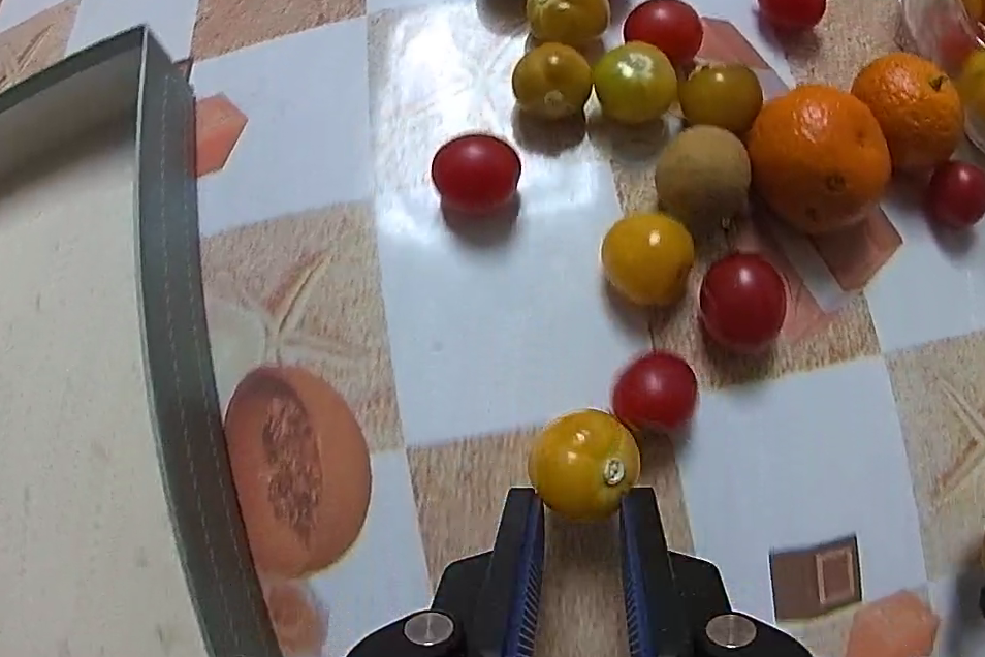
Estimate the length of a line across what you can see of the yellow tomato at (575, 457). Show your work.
Physical span: about 2.0 cm
Opposite edges: (543, 429), (621, 496)
Apparent span = sqrt((621 - 543)^2 + (496 - 429)^2) = 103 px
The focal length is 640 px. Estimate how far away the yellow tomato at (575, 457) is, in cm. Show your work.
Distance = focal length * physical span / apparent span = 640 * 2.0 / 103 = 12.4 cm
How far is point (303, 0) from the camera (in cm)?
17.7
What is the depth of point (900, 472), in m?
0.158
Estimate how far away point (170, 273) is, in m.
0.132
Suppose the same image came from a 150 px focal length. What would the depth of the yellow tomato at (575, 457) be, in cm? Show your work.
Distance = focal length * physical span / apparent span = 150 * 2.0 / 103 = 2.9 cm
